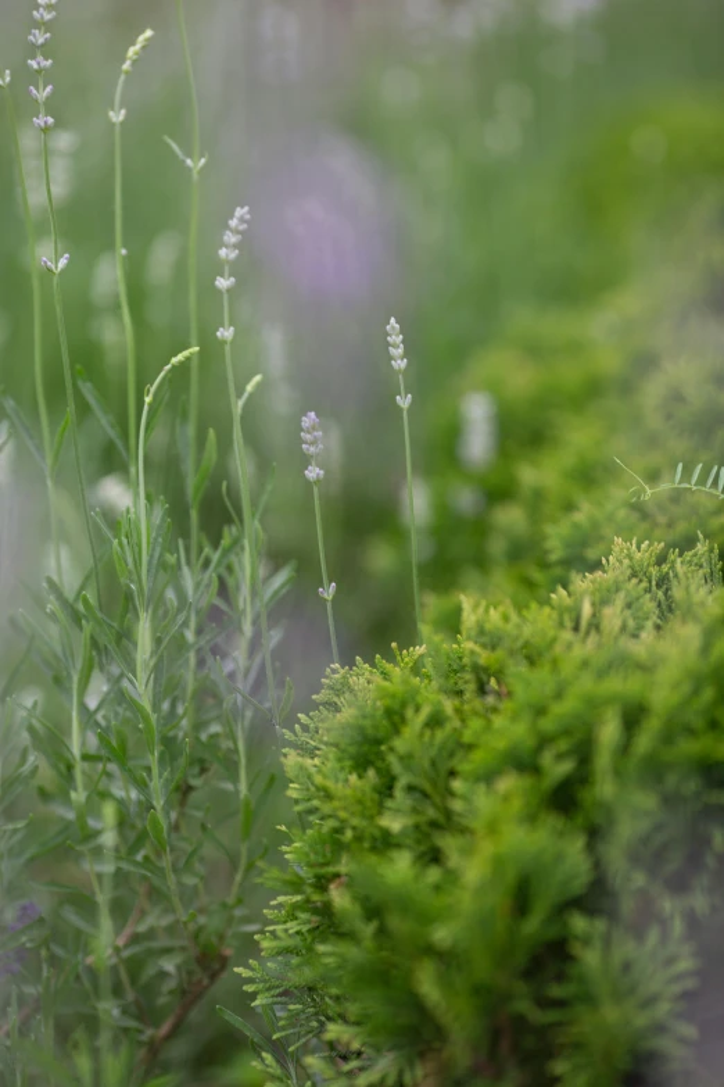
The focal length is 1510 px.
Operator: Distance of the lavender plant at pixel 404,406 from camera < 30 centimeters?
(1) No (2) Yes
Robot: 1
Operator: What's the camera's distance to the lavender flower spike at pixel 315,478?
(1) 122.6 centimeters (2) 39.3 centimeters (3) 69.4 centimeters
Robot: 3
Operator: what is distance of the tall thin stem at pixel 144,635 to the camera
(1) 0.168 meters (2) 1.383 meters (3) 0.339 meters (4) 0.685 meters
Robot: 4
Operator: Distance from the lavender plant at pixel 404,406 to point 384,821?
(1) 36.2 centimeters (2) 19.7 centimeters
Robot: 2
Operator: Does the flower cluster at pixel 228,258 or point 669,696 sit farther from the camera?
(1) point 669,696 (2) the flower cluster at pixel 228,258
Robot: 2
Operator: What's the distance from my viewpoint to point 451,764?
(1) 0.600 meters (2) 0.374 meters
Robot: 1
